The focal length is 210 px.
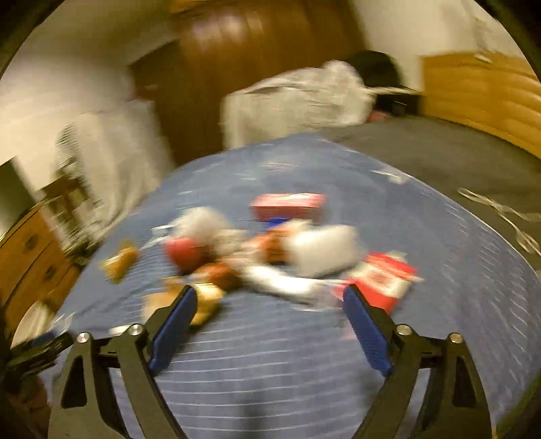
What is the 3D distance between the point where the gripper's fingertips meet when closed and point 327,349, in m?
0.094

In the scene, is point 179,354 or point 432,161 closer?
point 179,354

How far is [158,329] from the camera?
0.237ft

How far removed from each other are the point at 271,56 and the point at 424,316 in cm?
225.9

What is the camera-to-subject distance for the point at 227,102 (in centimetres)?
133.5

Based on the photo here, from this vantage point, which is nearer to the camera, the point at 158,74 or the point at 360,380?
the point at 360,380

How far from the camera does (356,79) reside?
1.200 meters

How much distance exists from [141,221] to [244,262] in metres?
0.516

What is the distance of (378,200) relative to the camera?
13.83 inches

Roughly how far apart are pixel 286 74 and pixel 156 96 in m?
1.737

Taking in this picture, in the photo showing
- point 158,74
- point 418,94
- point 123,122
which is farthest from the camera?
point 158,74

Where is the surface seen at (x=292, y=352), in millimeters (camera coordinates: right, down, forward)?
(21, 113, 167)

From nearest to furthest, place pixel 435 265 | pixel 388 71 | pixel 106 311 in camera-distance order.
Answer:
pixel 435 265
pixel 106 311
pixel 388 71

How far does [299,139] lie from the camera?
3.321ft

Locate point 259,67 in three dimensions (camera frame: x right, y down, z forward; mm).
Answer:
(-102, -1600, 1565)

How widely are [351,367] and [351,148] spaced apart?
2.380 feet

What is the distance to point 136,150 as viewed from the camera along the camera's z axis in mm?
1501

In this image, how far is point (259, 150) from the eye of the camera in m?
0.970

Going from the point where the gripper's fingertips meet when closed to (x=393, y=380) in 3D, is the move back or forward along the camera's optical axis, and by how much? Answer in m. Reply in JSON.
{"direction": "back", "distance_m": 0.086}

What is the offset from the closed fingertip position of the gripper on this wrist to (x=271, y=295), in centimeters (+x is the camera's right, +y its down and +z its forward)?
(0.1, 3.9, 10.2)

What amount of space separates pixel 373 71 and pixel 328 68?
0.408 metres

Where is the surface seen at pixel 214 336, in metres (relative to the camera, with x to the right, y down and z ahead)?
(-0.060, 0.115, 0.199)

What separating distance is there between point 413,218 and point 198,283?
1.090 ft

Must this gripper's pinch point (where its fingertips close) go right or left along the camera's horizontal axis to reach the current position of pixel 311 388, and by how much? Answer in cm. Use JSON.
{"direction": "right", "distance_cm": 3.3}

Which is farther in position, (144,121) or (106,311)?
(144,121)

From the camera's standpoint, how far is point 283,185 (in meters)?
0.518

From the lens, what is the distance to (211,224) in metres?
0.289
